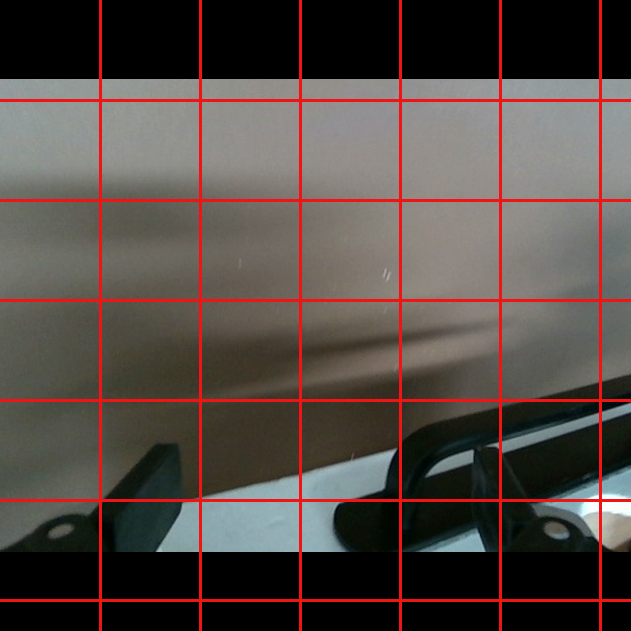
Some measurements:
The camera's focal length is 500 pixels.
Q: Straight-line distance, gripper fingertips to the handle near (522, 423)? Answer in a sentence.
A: The fingertips are 4.4 inches from the handle near (522, 423).
